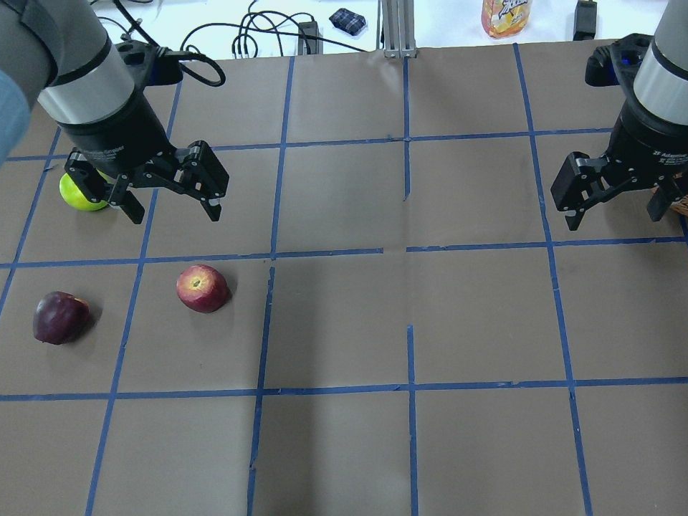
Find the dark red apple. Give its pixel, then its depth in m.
(59, 317), 0.798 m
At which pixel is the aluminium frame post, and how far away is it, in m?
(397, 16), 0.975 m
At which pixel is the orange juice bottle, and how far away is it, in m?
(499, 17), 1.140 m
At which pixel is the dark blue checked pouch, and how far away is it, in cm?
(350, 22), 120.8 cm
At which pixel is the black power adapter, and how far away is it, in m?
(584, 17), 1.158 m
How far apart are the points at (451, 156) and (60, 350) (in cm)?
76.3
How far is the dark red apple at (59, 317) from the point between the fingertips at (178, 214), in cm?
37.9
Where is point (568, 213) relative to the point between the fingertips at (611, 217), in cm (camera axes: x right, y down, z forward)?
-5.6, -0.2, -2.6
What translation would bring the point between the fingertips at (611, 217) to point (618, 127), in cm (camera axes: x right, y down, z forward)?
-4.4, -6.8, -11.6
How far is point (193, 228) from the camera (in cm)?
93.0
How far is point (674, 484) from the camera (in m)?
0.71
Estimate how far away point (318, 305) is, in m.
0.85
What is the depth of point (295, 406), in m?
0.78
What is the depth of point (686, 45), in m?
0.34
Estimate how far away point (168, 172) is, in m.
0.51
